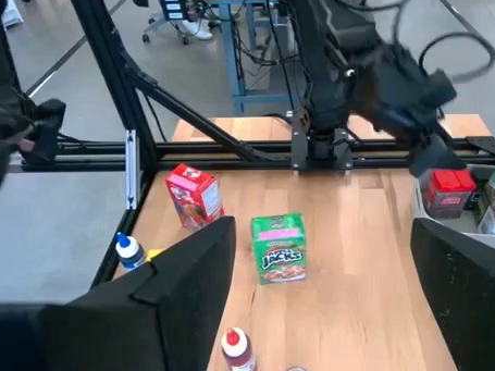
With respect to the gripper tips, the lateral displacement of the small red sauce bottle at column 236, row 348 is 7.6 cm left.
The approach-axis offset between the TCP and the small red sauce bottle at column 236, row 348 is 20.7 cm.
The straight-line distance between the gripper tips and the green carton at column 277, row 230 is 37.6 cm.
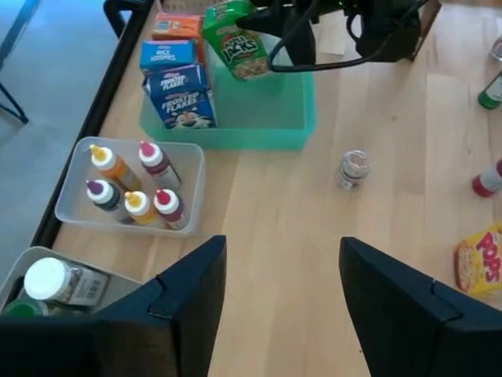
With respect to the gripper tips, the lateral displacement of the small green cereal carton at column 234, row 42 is 3.5 cm left.
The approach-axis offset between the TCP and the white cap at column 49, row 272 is 21.8 cm.
